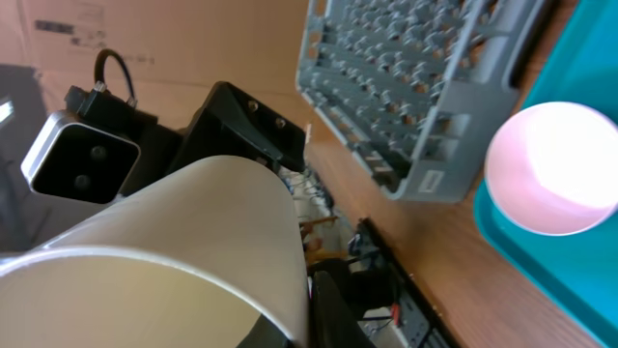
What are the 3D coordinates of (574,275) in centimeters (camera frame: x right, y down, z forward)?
(25.9, 10.0, 30.0)

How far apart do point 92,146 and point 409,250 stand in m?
0.485

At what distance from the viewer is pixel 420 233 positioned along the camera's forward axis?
1.652 feet

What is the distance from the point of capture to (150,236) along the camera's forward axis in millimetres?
61

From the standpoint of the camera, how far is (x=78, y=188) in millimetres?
163

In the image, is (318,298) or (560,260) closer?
(318,298)

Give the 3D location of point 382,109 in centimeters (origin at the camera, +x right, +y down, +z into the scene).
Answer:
(13.7, -11.3, 56.3)

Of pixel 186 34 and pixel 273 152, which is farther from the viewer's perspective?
pixel 186 34

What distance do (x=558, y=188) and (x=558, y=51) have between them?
13.4 centimetres

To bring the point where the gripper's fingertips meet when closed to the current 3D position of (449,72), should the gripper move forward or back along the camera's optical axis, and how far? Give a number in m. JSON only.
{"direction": "forward", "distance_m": 0.224}

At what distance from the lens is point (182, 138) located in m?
0.201

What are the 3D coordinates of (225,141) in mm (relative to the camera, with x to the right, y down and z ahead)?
(-51, -20, 199)

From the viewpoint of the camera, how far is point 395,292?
515 millimetres

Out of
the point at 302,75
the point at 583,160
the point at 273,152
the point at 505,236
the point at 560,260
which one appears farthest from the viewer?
the point at 302,75

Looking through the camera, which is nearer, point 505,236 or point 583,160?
point 583,160

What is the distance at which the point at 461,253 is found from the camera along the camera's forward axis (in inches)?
16.84

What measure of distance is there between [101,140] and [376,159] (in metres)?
0.394

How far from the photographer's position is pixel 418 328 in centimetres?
46.8

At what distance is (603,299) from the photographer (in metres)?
0.280

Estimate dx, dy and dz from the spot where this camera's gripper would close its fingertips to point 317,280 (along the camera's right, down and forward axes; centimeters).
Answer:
(0.3, -0.6, -1.0)

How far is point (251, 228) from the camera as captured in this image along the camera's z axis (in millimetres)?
79

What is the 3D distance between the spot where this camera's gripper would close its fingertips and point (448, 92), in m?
0.300

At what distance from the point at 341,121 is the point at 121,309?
54.0 cm

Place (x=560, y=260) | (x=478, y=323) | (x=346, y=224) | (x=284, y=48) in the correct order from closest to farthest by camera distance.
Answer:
(x=560, y=260) → (x=478, y=323) → (x=346, y=224) → (x=284, y=48)

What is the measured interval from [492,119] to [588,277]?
181 mm

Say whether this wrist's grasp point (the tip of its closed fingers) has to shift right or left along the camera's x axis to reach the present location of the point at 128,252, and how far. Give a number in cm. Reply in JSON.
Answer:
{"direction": "left", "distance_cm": 3.2}

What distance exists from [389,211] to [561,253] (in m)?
0.287
